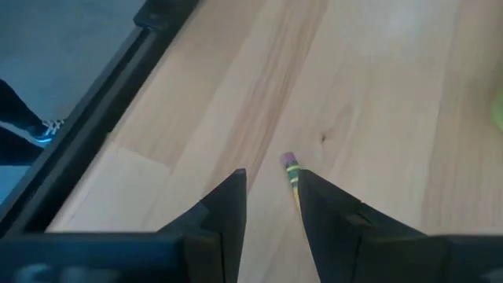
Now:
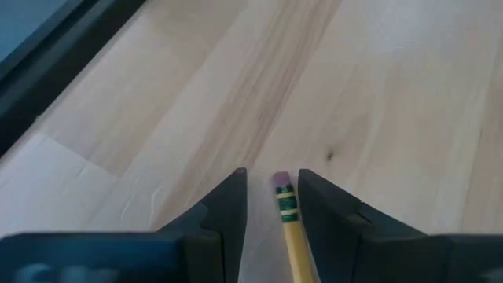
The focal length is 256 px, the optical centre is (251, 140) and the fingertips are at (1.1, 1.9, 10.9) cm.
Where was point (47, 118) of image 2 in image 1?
[117, 132]
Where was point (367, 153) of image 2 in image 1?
[351, 135]
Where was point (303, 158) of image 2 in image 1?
[303, 142]
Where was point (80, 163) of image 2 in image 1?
[145, 163]
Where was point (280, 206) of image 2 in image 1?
[289, 177]
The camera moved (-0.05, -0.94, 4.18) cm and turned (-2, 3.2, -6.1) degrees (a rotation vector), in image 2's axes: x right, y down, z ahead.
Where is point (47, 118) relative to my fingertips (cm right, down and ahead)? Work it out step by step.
Match in image 1: (117, 132)
Lens distortion: small
Without the rotation = (117, 132) rotated by (2, -3.2, 6.1) degrees = (100, 107)
Disparity in x = 100 − 47 = 53 px
Pixels from centre = 100 − 251 = -151 px
Depth = (focal length × move right − pixels from centre × move ahead) / disparity = (256 × (-0.05) − (-151) × 4.18) / 53 = (-12.8 − (-631.18)) / 53 = 618.38 / 53 = 11.7 cm
Right of the camera ≈ -9.5 cm
Down from the camera ≈ -1.0 cm
Offset = (right, down, depth) − fingertips = (-9.5, -1.0, 11.7) − (1.1, 1.9, 10.9) = (-10.6, -2.9, 0.8) cm
Is that point where the fingertips would close? no
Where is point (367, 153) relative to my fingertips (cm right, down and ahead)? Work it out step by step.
Match in image 1: (351, 135)
Lens distortion: small
Without the rotation = (351, 135) rotated by (2, -3.2, 6.1) degrees = (335, 136)
Disparity in x = 335 − 367 = -32 px
Pixels from centre = 335 − 251 = 84 px
Depth = (focal length × move right − pixels from centre × move ahead) / disparity = (256 × (-0.05) − 84 × 4.18) / (-32) = (-12.8 − 351.12) / (-32) = -363.92 / (-32) = 11.4 cm
Right of the camera = (x − centre x) × depth / focal length = (367 − 251) × 11.4 / 256 = 5.2 cm
Down from the camera = (y − centre y) × depth / focal length = (153 − 140) × 11.4 / 256 = 0.6 cm
Offset = (right, down, depth) − fingertips = (5.2, 0.6, 11.4) − (1.1, 1.9, 10.9) = (4.1, -1.3, 0.5) cm
Is that point where the fingertips would close? maybe
